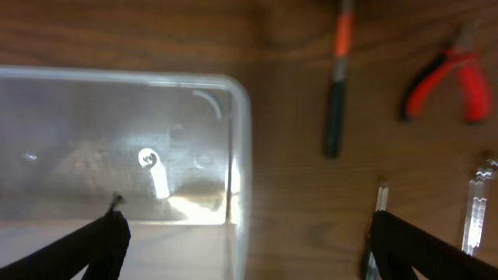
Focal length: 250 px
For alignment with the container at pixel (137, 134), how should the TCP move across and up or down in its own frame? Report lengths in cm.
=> The in-plane displacement from the gripper axis to the container at pixel (137, 134) amounts to 11.4 centimetres to the left and 3.3 centimetres down.
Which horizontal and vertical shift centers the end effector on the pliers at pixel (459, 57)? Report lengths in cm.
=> Aligning the claw with the pliers at pixel (459, 57) in the gripper's frame takes 21.3 centimetres to the right and 4.2 centimetres up.
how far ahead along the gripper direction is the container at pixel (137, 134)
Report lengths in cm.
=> The remaining forward travel before the fingers are even with the container at pixel (137, 134) is 16.5 centimetres.
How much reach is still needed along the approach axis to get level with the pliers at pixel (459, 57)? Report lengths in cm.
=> The along-axis distance from the fingertips to the pliers at pixel (459, 57) works out to 19.4 centimetres.
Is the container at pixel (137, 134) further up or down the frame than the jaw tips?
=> The container at pixel (137, 134) is further up in the frame.
